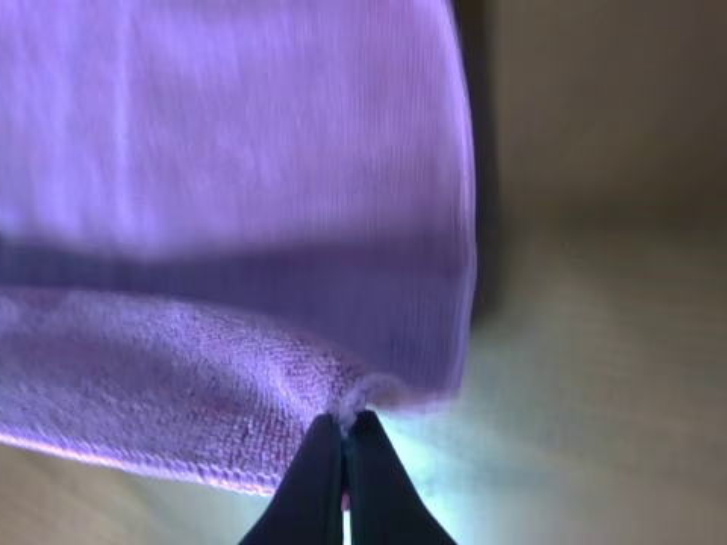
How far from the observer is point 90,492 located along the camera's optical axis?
0.794ft

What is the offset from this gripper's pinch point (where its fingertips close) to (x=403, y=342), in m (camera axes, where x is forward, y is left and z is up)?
(0.085, -0.020, 0.009)

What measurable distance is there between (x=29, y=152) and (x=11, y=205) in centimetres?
3.1

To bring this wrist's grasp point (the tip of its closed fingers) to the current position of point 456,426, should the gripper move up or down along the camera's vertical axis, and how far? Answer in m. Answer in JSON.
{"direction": "down", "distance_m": 0.021}

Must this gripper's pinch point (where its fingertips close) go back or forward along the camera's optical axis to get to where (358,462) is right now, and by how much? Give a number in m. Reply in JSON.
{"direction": "back", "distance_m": 0.020}

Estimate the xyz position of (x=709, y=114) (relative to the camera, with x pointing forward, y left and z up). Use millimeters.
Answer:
(153, -105, 48)

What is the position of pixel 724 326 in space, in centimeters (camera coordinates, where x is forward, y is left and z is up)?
(15.4, -10.9, -1.6)

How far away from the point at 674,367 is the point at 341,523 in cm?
14.0

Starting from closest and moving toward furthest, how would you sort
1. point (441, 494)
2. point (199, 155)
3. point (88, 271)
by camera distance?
point (441, 494) → point (199, 155) → point (88, 271)

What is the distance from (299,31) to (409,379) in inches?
5.50

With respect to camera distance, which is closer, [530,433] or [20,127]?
[530,433]

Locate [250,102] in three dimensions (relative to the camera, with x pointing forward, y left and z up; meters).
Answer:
(0.197, 0.046, 0.069)

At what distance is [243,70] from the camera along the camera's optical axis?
19.8 centimetres

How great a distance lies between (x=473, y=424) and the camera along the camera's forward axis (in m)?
0.179

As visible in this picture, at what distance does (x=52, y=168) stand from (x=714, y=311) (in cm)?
28.2

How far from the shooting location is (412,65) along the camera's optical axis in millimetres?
177

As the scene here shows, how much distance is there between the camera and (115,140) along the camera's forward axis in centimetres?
22.1

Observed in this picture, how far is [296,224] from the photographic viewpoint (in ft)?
0.631

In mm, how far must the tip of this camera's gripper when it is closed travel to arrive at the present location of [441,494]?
107

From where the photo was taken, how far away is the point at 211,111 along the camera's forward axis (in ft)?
0.668

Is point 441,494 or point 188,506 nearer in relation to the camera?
point 441,494

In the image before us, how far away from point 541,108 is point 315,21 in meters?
0.090

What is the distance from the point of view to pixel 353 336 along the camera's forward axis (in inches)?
7.21

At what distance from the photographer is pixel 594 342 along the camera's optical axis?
16.5 cm

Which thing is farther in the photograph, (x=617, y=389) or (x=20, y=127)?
(x=20, y=127)

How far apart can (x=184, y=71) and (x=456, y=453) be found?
191 millimetres

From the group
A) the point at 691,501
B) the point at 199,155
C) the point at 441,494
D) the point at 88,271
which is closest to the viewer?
the point at 691,501
